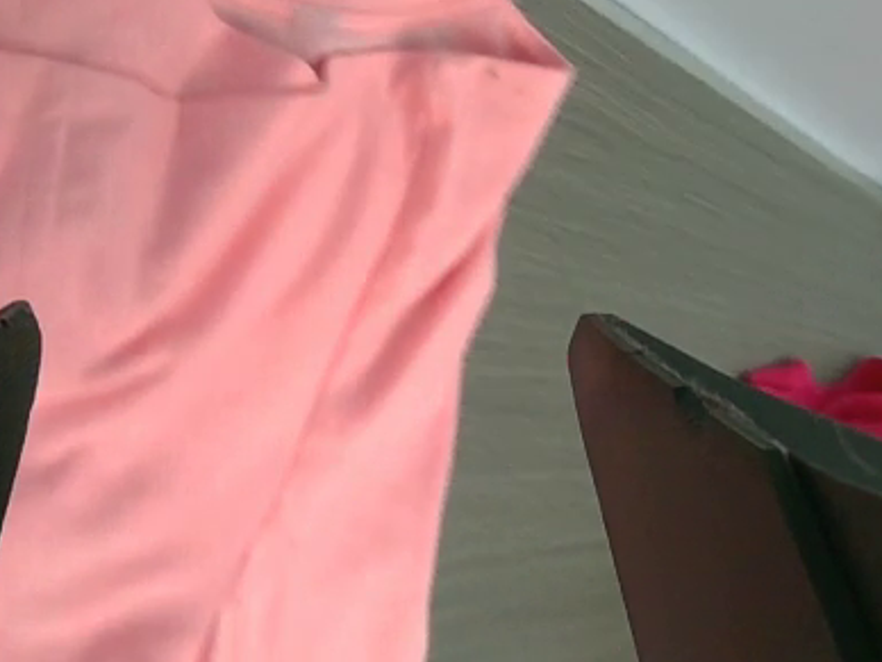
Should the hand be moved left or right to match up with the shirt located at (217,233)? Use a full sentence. In this image, the shirt sits on the gripper's left.
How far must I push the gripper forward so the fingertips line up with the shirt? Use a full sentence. Along where the gripper points, the separation between its tips and the shirt is 8.2 cm.
